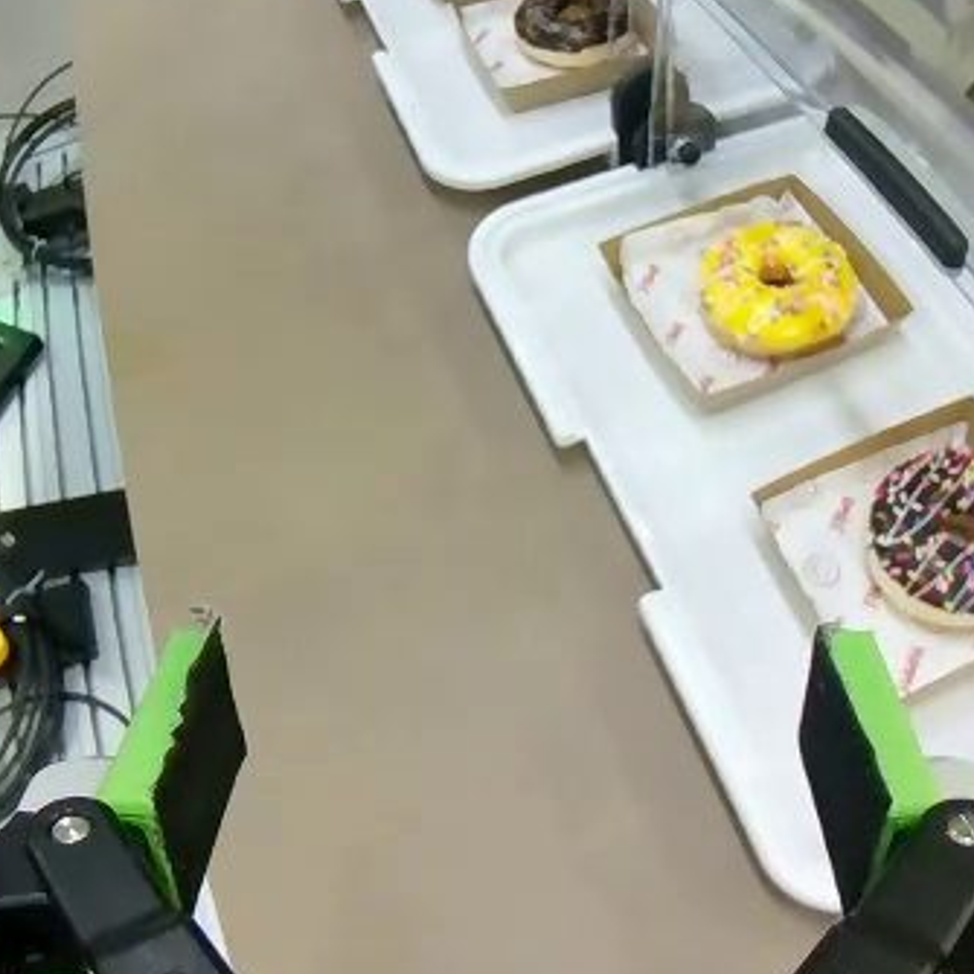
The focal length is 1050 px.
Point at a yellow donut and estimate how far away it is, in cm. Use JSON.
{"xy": [774, 277], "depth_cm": 61.1}
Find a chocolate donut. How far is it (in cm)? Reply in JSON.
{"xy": [955, 521], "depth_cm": 47.8}
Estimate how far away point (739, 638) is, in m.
0.489
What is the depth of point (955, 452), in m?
0.495
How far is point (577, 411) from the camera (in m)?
0.560
